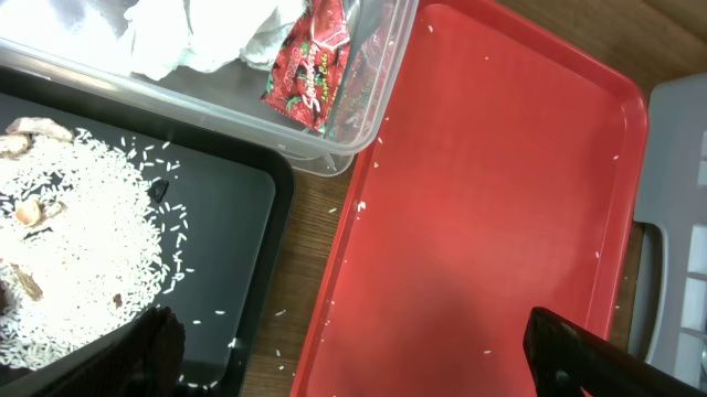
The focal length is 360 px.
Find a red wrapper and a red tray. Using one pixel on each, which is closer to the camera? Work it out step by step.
Red wrapper: pixel (313, 56), depth ~ 27.3 cm
Red tray: pixel (484, 237), depth ~ 33.0 cm
Depths: 27.3 < 33.0
Answer: red wrapper
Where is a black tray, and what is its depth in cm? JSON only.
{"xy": [234, 185], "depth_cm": 26.7}
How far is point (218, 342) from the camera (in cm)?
26.0
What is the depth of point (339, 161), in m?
0.284
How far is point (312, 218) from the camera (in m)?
0.286
